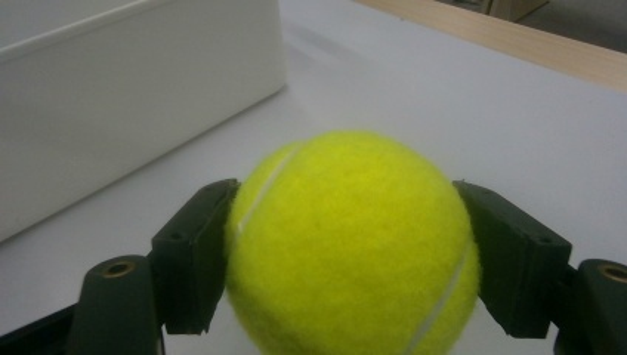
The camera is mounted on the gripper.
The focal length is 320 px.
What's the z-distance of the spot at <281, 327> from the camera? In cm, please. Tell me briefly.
Roughly 7.1 cm from the viewpoint.
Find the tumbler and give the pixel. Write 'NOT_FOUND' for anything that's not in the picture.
NOT_FOUND
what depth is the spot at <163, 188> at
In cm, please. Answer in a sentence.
Its depth is about 20.8 cm.
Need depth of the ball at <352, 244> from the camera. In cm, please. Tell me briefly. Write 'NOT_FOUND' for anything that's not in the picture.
Somewhere near 5.7 cm.
